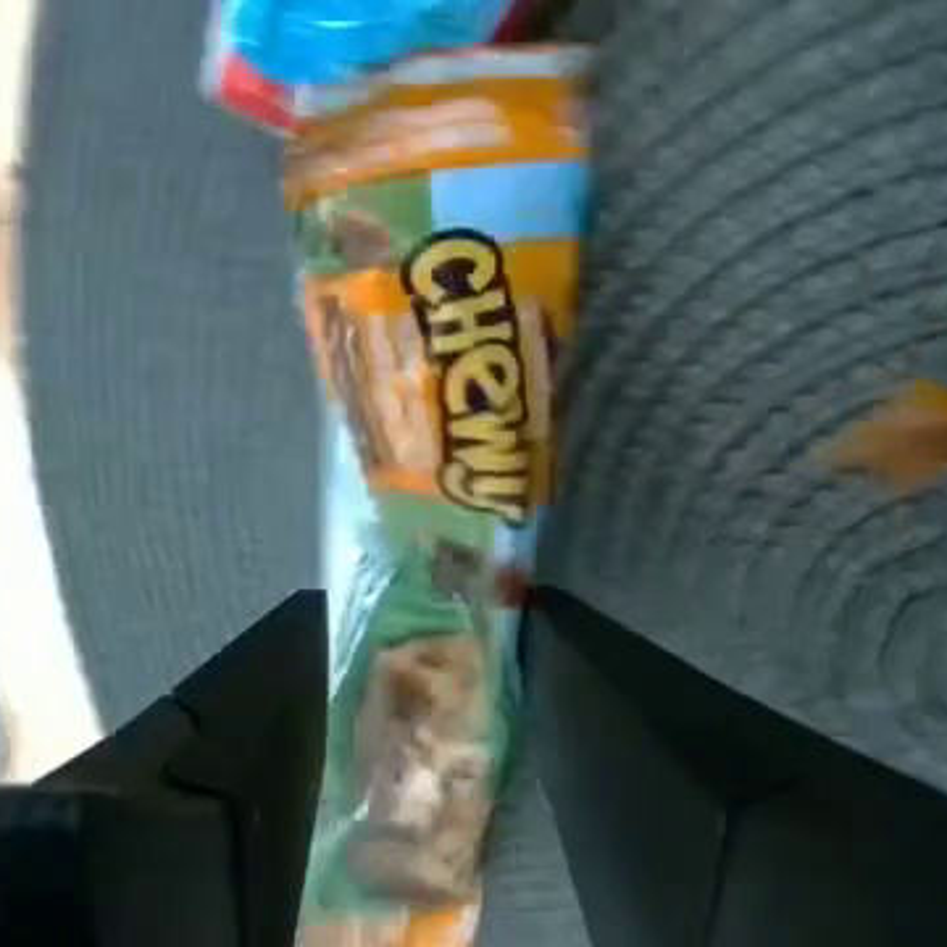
[INFO] Gripper-view vertical move to the wrapper at pixel [437, 153]: up
